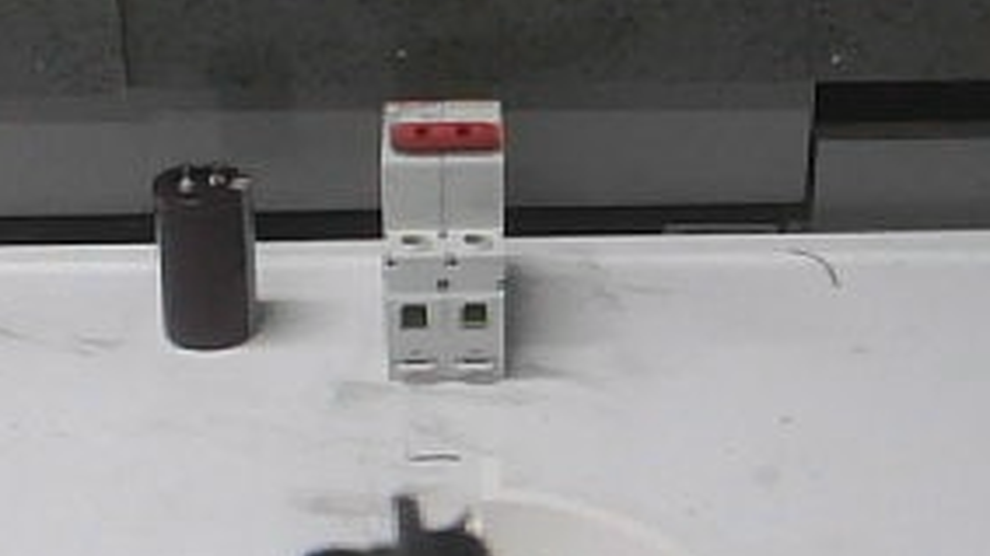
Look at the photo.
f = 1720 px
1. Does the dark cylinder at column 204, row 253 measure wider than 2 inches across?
No.
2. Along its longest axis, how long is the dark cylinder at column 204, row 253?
2 inches.
